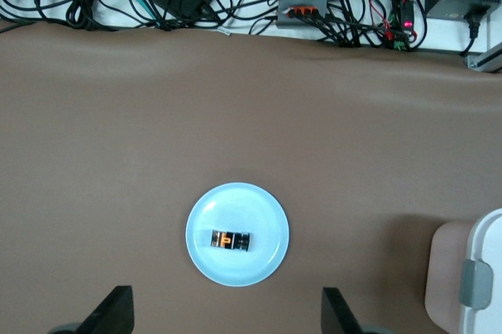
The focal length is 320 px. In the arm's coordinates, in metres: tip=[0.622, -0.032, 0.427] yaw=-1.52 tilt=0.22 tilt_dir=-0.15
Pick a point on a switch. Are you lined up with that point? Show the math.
Switch: at (231, 241)
Where the gripper would land: (232, 248)
Error right in the image ≈ -0.002 m
Error up in the image ≈ 0.011 m
Image right, in the arm's axes = (cos(yaw), sin(yaw)) = (cos(-1.52), sin(-1.52)) = (0.051, -0.999)
Image up, in the arm's axes = (-sin(yaw), cos(yaw)) = (0.999, 0.051)
Move = error right × image right + error up × image up = -0.002 × (0.051, -0.999) + 0.011 × (0.999, 0.051) = (0.011, 0.003) m
Goal = tip + move = (0.622, -0.032) + (0.011, 0.003) = (0.633, -0.029) m
Length of the move = √(0.011² + 0.003²) = 0.011 m
Lined up (within 0.02 m)? 0.011 < 0.02, so yes
